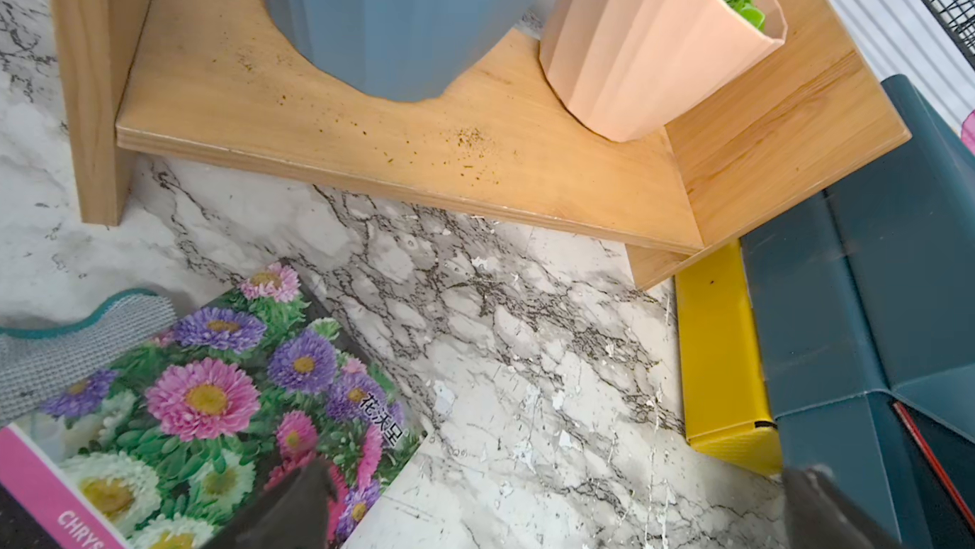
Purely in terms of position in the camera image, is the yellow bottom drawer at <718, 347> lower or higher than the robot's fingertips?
higher

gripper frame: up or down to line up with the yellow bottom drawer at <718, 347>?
down

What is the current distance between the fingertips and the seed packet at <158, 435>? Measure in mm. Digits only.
168

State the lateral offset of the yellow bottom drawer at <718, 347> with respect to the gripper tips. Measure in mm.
right 128

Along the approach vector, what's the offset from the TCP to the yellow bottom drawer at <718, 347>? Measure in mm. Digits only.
223

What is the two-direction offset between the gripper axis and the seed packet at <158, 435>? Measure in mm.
left 146 / down 58

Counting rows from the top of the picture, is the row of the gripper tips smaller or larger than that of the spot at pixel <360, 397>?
larger

